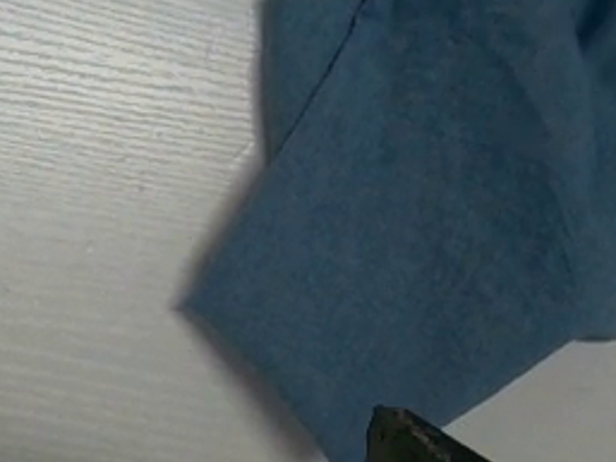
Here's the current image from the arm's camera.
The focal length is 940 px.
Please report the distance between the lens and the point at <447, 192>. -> 336 millimetres
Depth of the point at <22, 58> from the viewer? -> 304 millimetres
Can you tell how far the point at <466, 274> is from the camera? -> 335 millimetres
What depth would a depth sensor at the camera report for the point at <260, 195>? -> 319 millimetres
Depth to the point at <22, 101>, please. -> 304 millimetres
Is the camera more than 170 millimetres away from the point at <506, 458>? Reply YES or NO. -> YES
